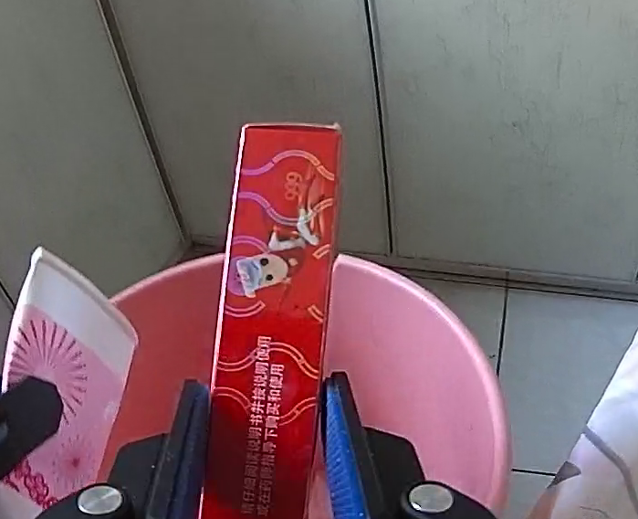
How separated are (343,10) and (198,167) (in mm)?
375

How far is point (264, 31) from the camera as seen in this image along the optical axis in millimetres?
697

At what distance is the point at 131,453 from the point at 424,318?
18.8cm

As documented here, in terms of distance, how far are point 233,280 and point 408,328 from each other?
0.170 meters

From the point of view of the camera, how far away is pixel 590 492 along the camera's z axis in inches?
7.27

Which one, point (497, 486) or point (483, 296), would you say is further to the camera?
point (483, 296)

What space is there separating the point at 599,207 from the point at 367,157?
1.115 feet

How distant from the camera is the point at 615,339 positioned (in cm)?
78.7

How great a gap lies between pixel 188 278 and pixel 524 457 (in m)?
0.584

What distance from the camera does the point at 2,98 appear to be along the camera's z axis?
57.9cm

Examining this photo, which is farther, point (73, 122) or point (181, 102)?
point (181, 102)

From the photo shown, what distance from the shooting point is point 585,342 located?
795 mm

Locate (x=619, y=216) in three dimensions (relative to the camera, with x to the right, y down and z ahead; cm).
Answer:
(42.7, -5.9, 71.6)

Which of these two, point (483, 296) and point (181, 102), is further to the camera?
point (483, 296)

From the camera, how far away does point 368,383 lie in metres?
0.329

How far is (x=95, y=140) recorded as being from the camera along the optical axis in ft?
2.485

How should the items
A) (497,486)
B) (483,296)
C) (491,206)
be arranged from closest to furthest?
(497,486)
(491,206)
(483,296)

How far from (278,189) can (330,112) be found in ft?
2.156

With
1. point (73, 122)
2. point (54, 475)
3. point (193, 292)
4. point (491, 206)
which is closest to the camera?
point (54, 475)

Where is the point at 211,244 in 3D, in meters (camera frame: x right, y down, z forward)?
(-0.197, -0.028, 1.020)

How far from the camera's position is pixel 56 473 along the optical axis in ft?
0.492

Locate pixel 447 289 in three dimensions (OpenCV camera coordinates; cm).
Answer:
(21.0, 4.8, 90.3)

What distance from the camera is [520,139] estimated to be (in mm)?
692
